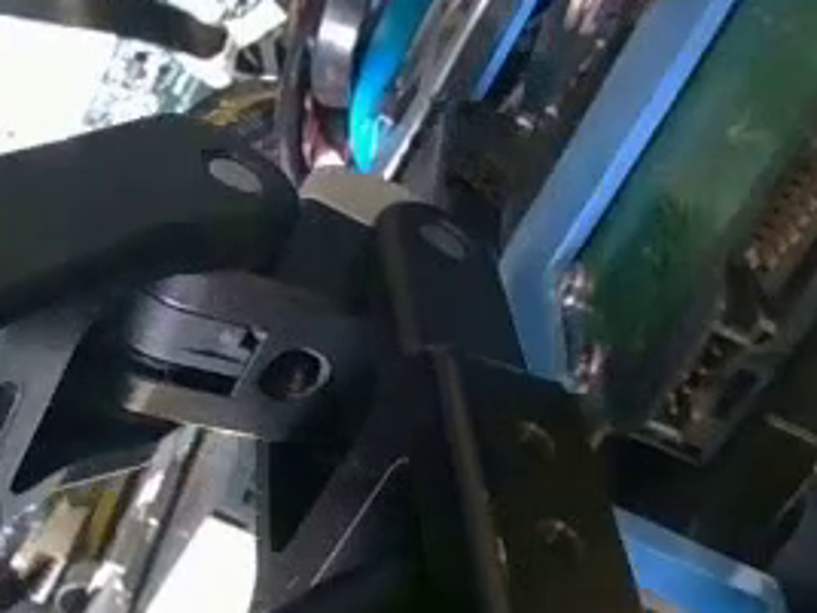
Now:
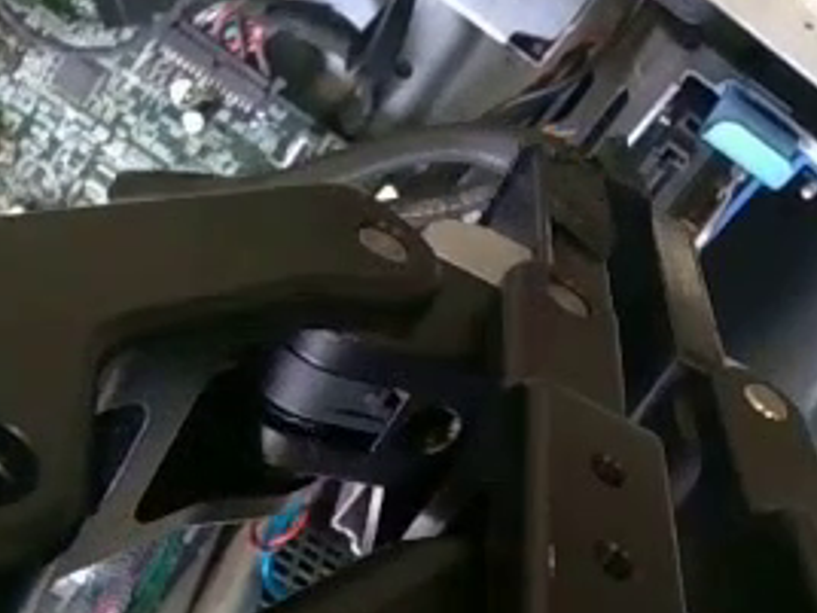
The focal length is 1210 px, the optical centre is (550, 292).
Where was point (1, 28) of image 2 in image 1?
out of view
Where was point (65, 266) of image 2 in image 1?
on the gripper
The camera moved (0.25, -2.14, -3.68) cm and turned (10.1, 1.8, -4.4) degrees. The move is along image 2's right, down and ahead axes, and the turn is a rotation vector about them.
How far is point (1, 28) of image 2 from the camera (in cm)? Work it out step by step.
Match in image 1: out of view, so can't triangulate
Depth by eye ≈ 33.1 cm
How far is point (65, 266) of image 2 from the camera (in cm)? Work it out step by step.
Match in image 1: it moves with the camera, so can't triangulate
Depth by eye ≈ 8.5 cm
